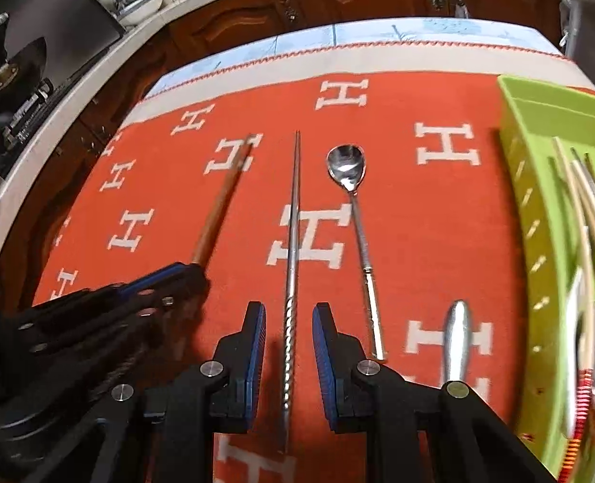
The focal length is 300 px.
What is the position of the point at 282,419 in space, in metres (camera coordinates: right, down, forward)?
(-0.007, 0.089, 0.128)

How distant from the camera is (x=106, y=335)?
9.0 centimetres

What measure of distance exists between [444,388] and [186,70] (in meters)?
0.545

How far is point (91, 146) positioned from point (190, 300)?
44.6cm

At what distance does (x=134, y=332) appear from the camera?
93 mm

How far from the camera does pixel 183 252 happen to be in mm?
204

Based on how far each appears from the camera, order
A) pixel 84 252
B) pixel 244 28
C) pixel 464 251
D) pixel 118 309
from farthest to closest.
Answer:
pixel 244 28 > pixel 84 252 > pixel 464 251 > pixel 118 309

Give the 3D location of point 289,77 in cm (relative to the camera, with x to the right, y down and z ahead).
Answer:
(-0.7, -17.5, 28.2)

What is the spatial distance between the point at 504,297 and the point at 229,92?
33.0 cm

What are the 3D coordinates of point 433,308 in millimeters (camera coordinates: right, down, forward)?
(69, 34, 135)

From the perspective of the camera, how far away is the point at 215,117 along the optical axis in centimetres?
28.5

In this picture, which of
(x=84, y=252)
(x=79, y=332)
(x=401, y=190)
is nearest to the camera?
(x=79, y=332)

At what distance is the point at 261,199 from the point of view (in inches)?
8.07

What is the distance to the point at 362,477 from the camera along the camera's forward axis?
4.08 inches

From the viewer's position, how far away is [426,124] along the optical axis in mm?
195

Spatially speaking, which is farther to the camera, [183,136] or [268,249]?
[183,136]

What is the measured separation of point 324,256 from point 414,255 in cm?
5.1

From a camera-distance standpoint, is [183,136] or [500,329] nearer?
[500,329]

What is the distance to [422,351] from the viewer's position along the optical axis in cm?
12.7

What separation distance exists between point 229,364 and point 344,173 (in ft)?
0.463

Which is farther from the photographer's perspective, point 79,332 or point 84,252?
point 84,252

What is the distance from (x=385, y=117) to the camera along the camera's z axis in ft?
0.689

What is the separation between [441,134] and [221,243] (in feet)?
0.578
